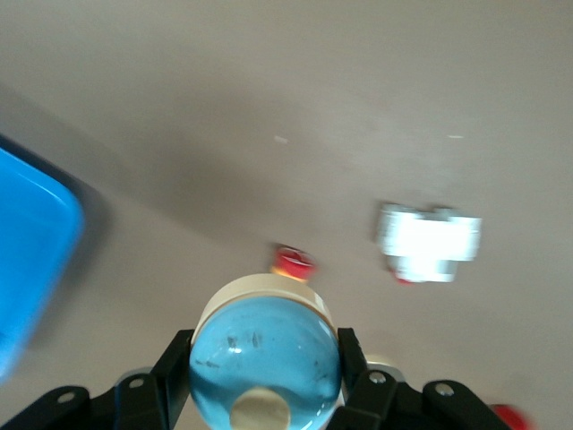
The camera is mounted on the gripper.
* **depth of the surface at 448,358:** 15.4 in.
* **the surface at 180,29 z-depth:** 12.2 in.
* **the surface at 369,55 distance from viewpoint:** 12.3 in.
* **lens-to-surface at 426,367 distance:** 15.6 in.
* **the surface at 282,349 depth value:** 4.6 in.
